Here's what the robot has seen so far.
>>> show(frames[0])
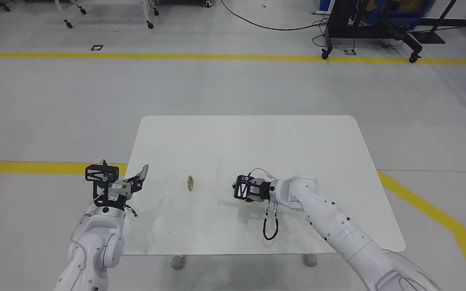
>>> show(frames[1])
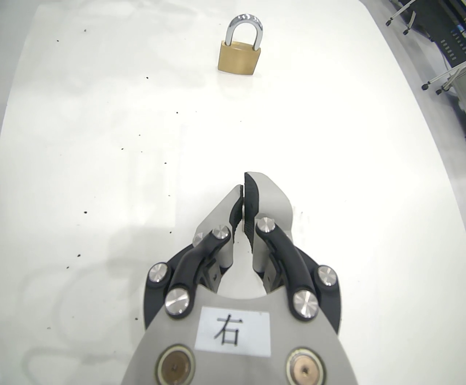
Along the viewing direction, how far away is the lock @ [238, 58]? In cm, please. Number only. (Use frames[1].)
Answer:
20
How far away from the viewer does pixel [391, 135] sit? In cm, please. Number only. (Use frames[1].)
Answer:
26
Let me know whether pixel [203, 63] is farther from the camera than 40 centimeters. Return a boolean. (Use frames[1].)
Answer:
False
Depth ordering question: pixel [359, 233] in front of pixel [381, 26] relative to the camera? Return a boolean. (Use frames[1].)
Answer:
True
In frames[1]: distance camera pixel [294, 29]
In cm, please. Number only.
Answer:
27
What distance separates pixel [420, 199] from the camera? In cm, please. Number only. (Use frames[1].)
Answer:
24
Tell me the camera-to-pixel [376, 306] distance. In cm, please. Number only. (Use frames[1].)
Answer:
18
